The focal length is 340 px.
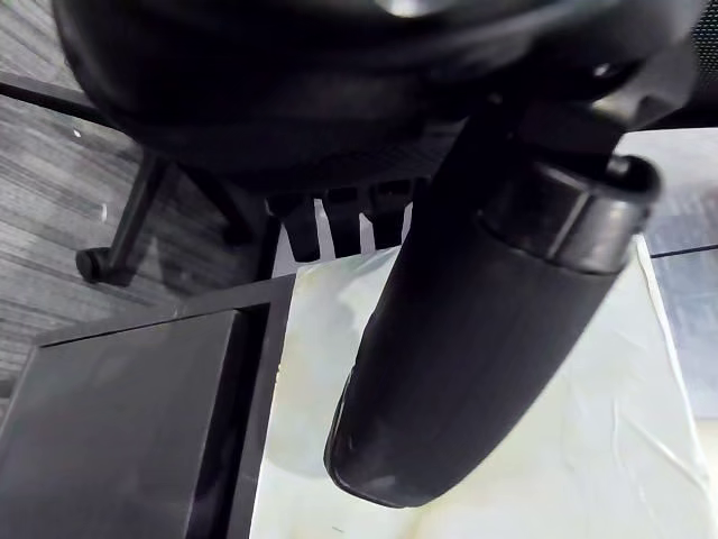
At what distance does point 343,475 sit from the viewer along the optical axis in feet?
0.267

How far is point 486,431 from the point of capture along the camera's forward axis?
6.4 cm

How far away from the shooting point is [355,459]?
7.4 centimetres

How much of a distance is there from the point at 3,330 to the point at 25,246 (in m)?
0.148

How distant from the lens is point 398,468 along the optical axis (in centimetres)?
6.9

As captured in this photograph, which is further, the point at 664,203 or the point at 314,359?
the point at 664,203

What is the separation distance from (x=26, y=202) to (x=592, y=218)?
0.869m

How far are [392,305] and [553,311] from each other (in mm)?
26

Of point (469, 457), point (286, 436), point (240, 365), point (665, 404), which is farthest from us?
point (240, 365)

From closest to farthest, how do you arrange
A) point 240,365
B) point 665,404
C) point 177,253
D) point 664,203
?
point 665,404 → point 240,365 → point 664,203 → point 177,253

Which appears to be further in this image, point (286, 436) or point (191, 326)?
point (191, 326)

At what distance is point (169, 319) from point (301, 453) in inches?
6.39

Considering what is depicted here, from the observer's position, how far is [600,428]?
4.29 inches

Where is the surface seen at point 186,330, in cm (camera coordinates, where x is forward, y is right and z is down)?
(23.5, -13.0, 3.2)

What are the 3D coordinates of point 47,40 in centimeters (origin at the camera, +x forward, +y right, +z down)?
(64.7, -64.3, -47.5)

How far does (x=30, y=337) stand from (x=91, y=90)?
2.580ft

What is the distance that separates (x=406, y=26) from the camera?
0.117 ft

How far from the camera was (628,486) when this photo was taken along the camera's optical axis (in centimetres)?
10.0

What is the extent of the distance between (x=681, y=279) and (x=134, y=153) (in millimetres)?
1074

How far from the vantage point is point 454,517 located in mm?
115

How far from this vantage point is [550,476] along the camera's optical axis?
10.9 cm

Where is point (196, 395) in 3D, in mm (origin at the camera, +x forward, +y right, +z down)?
(203, -107, 66)

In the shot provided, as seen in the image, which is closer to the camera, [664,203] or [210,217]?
[664,203]
